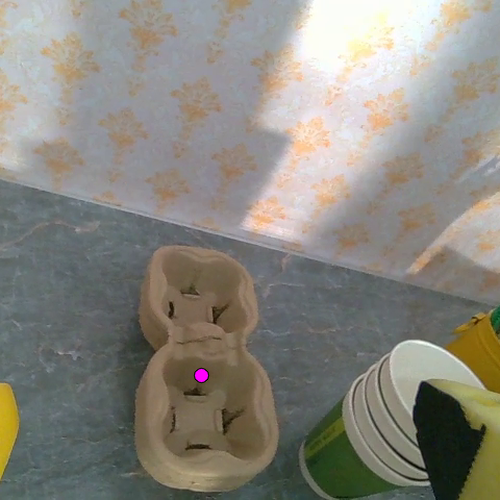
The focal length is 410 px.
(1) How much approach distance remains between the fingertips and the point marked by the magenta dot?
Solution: 7.9 inches
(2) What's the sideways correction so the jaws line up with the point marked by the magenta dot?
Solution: Left by 0.4 inches
